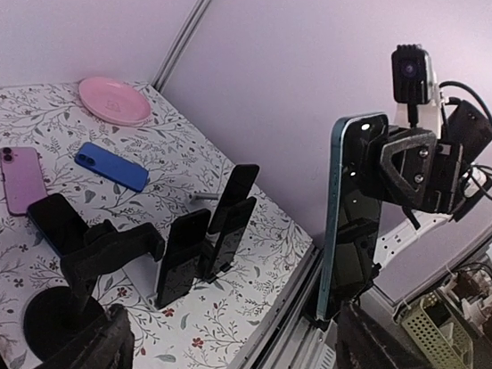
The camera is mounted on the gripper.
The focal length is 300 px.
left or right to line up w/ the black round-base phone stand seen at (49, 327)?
Left, that's it.

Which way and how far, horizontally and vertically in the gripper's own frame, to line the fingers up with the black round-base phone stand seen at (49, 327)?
Shift 21.4cm left and 19.9cm down.

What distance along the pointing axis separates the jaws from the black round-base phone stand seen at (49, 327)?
Approximately 10.6cm.

